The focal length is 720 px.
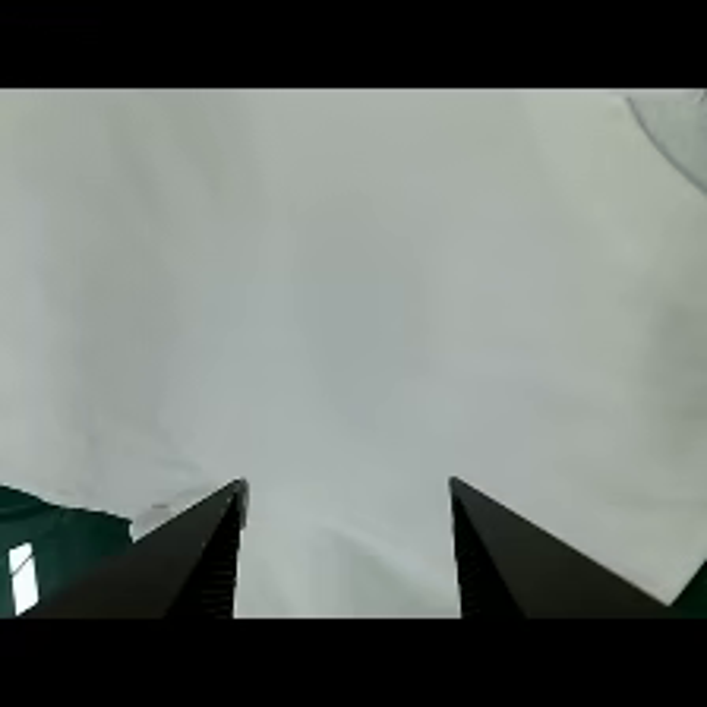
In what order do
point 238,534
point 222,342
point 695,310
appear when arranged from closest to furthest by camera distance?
1. point 238,534
2. point 695,310
3. point 222,342

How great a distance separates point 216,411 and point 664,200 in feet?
0.67

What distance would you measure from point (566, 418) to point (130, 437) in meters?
0.21

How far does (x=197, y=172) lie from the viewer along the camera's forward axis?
0.31 metres

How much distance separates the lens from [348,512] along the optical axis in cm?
32.5

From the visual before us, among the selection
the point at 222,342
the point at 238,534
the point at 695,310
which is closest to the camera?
the point at 238,534

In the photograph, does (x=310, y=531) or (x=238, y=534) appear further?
(x=310, y=531)

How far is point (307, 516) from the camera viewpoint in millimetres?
336

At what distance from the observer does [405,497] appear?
1.016ft

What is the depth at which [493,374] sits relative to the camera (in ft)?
0.91

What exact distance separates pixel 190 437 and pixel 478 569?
23.0 centimetres

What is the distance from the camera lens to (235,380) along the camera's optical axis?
0.33 meters

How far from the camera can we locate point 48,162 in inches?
13.47

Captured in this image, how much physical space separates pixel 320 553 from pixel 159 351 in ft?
0.40

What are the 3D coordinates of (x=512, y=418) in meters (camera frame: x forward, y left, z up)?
(0.278, -0.079, -0.010)

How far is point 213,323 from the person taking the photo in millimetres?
327

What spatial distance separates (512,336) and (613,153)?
0.228 ft

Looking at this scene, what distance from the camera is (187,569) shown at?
125mm

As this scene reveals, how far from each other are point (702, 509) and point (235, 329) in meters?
0.20

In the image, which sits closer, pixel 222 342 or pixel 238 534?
pixel 238 534

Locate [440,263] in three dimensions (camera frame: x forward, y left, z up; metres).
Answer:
(0.272, -0.050, 0.049)

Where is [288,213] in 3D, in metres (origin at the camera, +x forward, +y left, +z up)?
(0.295, 0.007, 0.073)
